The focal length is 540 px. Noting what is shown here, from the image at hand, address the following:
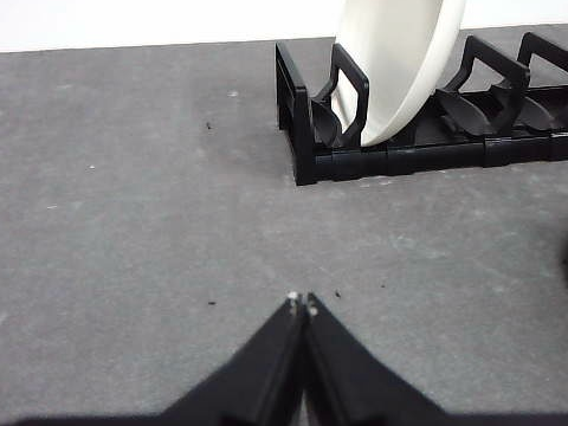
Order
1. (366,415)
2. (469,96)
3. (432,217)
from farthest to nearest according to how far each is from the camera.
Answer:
(469,96), (432,217), (366,415)

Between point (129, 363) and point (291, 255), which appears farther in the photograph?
point (291, 255)

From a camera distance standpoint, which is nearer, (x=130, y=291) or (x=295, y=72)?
(x=130, y=291)

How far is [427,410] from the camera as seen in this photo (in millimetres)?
78

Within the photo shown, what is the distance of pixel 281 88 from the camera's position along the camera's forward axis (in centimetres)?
48.4

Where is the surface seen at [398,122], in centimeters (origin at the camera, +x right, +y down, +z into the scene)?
(8.1, -6.4, 37.6)

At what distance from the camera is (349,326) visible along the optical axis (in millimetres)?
293

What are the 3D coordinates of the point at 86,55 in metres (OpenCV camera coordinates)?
(-0.250, -0.201, 0.691)

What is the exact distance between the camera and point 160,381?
0.266 m

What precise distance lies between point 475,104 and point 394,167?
0.151 metres

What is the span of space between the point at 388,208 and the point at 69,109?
13.56 inches

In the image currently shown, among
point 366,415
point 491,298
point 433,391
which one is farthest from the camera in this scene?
point 491,298

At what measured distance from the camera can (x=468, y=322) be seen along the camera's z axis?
0.294 metres

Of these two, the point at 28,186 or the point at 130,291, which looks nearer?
the point at 130,291

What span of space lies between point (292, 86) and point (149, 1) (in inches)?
15.52

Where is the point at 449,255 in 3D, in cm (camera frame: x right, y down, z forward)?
(10.6, 2.7, 34.2)

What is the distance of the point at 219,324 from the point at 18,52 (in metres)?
0.572

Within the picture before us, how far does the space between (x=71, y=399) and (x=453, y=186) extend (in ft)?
0.976

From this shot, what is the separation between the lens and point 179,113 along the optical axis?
0.535 meters

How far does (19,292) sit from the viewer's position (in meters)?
0.321

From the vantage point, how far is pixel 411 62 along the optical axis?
0.379 m

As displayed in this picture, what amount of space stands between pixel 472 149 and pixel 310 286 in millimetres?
201

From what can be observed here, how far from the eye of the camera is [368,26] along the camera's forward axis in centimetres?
46.5
